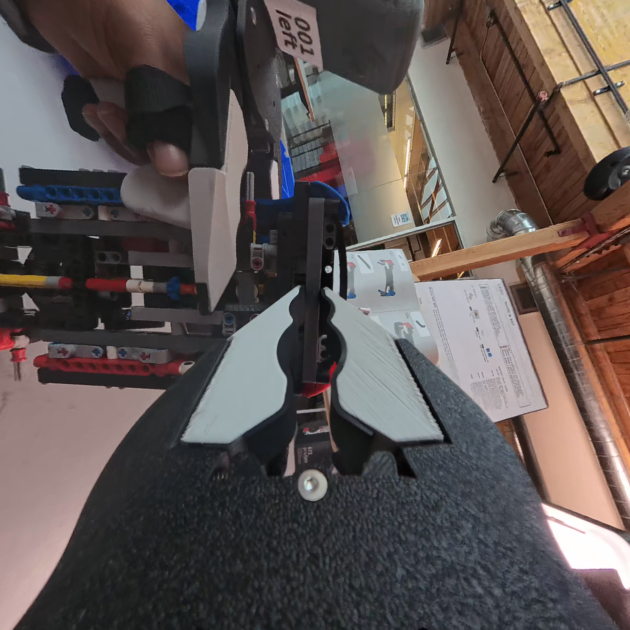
- Let me know the depth of the thin black beam @ (313, 296).
- 13.6 centimeters
- Estimate the distance that separates the thin black beam @ (313, 296) and point (104, 18).
- 14.6 centimeters
- Who's closer to the camera, point (516, 265) or point (265, 275)?
- point (265, 275)
- How far is point (552, 260) away from point (516, 265)?
- 79.1 centimeters
- Tell me which of point (561, 80) and point (236, 109) is more distant from the lens.
- point (561, 80)
- How far does point (561, 80) sit from point (236, 109)?
- 421.8 centimeters
- Which one is farther, camera-wise: point (552, 260) or point (233, 353)?
- point (552, 260)
- what depth is point (104, 18) at
- 11.0 centimeters
